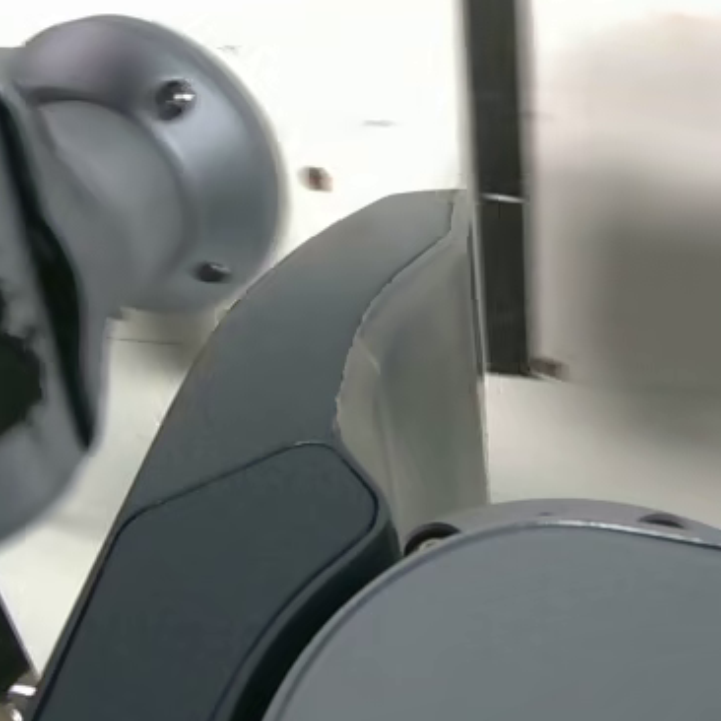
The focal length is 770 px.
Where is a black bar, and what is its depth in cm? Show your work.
Pixel: (495, 6)
Edges: (471, 148), (524, 146)
Size in pixels = √((524 - 471)² + (148 - 146)²) = 53 px
Real size ≈ 1.6 cm
Depth = focal length · real size / size in pixels = 770 · 1.6 / 53 = 23.2 cm
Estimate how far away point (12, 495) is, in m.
0.187
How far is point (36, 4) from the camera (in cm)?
24.9
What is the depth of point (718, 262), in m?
0.238
